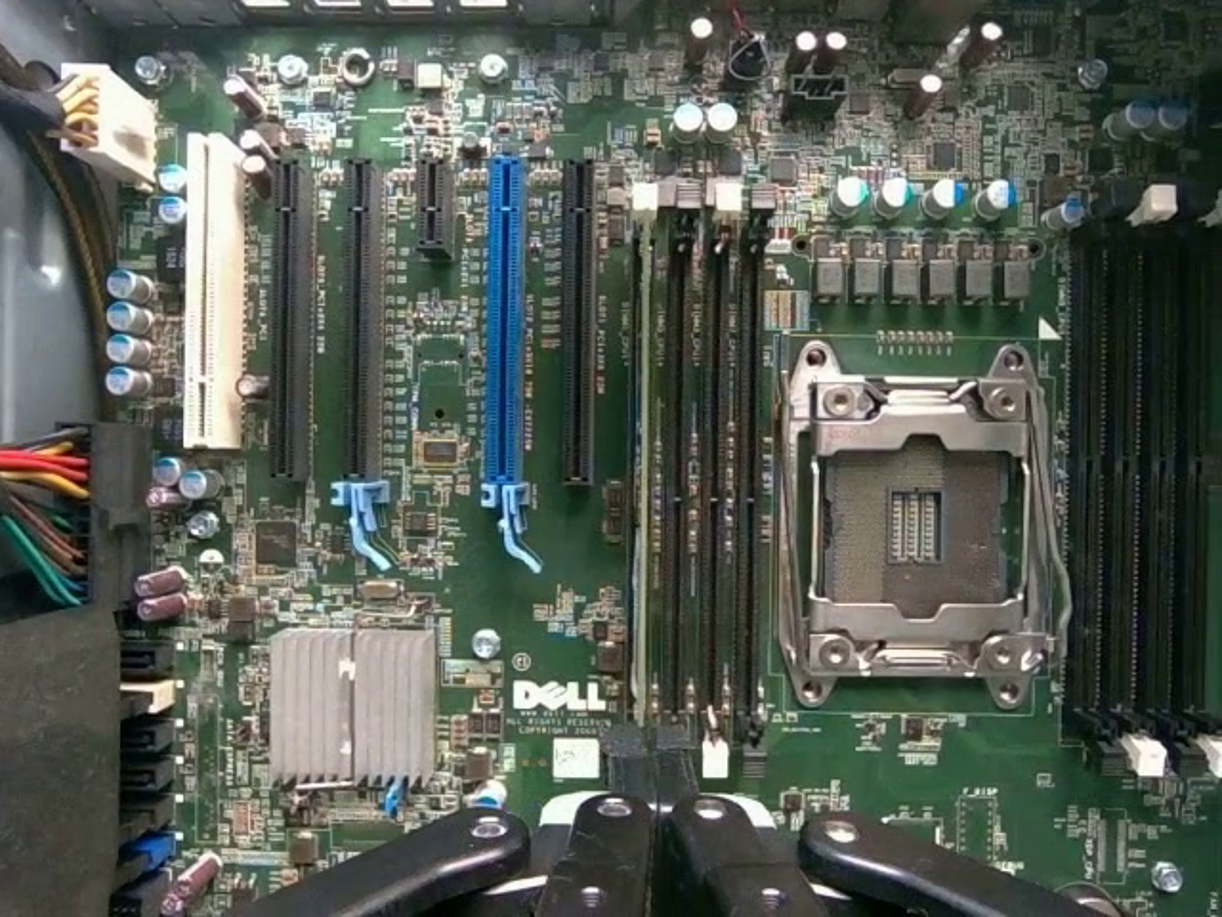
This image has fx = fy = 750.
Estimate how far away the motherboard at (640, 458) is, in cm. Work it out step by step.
True size: about 30.4 cm
Edges: (157, 458), (1203, 458)
Size in pixels = 1203 - 157 = 1046 px
Distance = focal length * true size / size in pixels = 750 * 30.4 / 1046 = 21.8 cm
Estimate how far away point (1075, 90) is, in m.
0.217
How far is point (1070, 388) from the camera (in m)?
0.217
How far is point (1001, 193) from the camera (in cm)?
20.9
